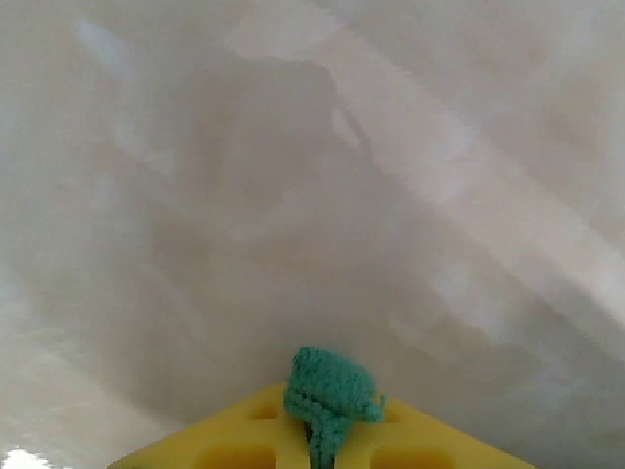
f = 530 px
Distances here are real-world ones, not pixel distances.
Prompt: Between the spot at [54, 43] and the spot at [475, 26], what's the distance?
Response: 0.069m

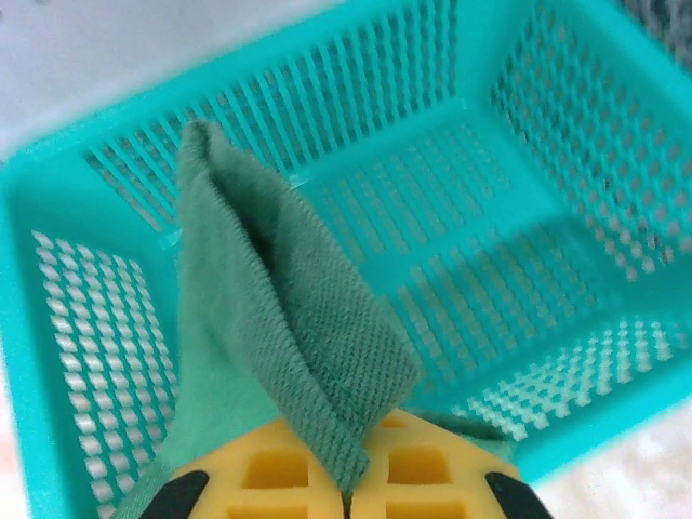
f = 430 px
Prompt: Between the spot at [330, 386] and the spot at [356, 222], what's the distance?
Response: 0.250m

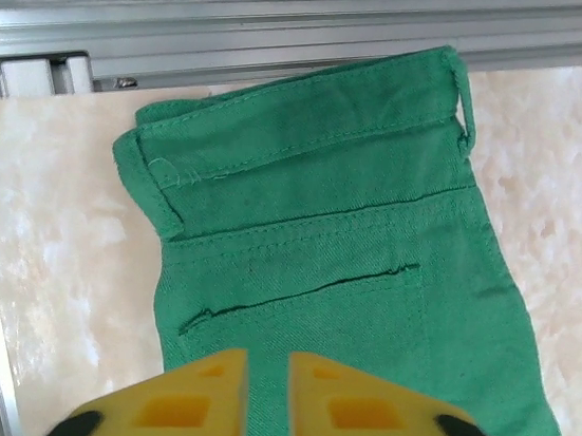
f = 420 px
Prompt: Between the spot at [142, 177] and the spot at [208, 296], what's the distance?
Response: 0.064m

